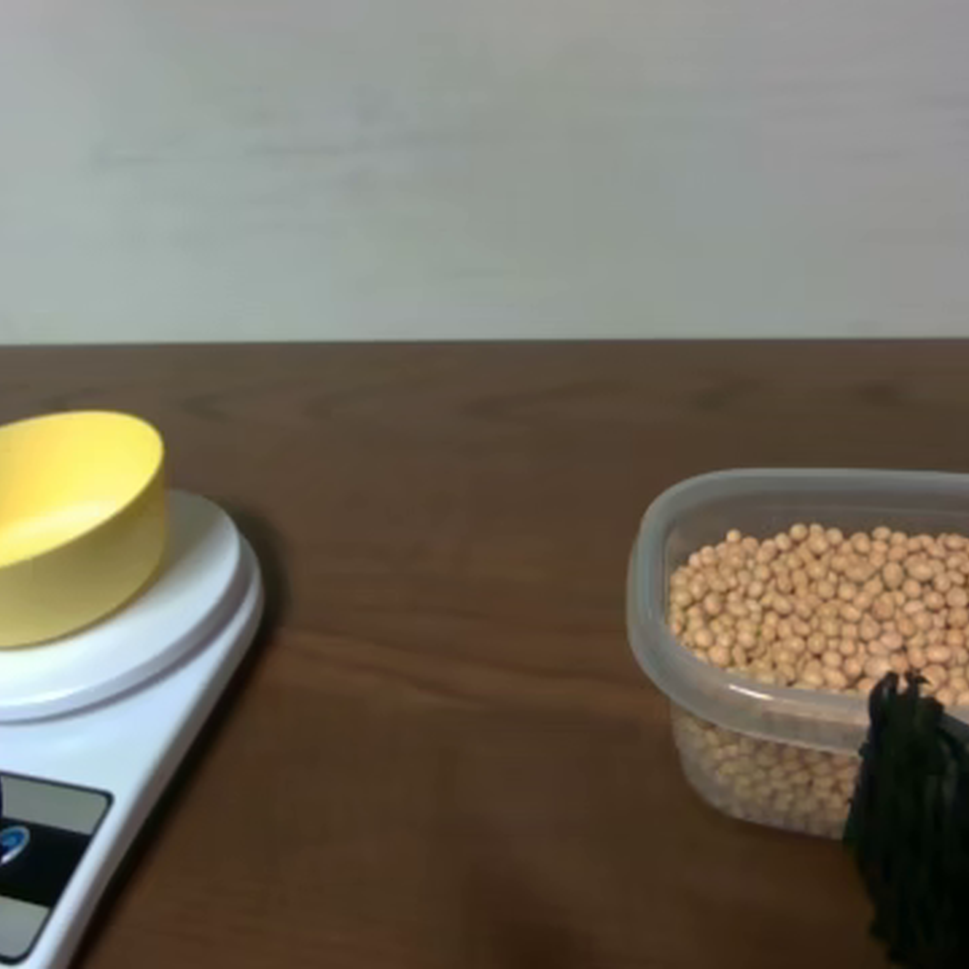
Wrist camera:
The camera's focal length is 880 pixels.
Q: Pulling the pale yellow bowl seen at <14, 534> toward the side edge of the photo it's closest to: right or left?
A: left
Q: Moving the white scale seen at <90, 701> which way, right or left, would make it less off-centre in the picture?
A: right
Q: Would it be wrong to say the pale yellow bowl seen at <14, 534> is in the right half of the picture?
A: yes
